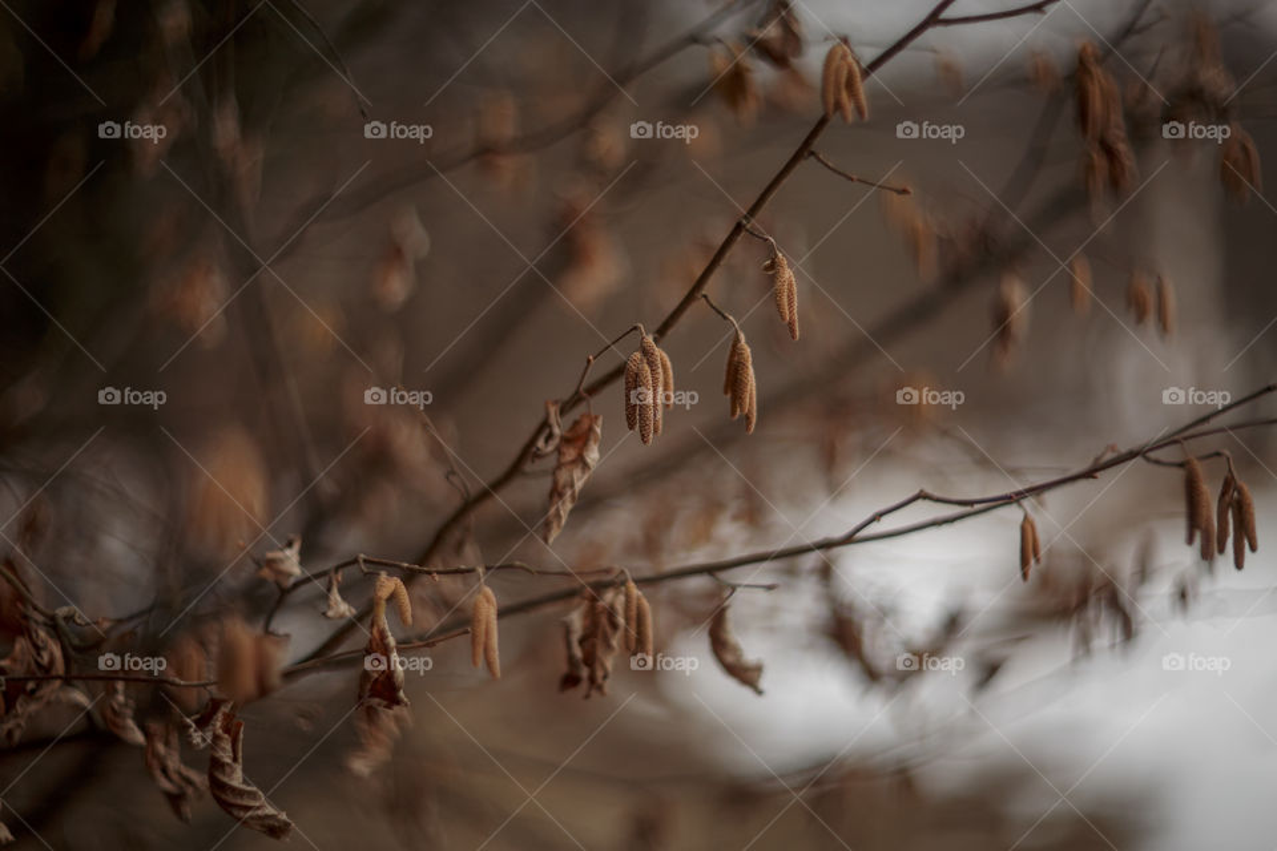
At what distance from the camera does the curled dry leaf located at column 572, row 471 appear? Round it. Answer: Depth: 49 cm.
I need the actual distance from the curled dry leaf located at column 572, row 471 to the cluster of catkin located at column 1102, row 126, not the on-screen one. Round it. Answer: About 26 cm, straight-line.
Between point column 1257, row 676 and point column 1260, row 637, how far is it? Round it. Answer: Just about 2 cm.
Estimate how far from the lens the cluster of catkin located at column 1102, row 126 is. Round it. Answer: It's about 57 cm away.
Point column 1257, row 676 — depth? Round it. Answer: Close to 63 cm.
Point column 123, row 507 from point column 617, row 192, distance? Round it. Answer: About 25 cm, straight-line.
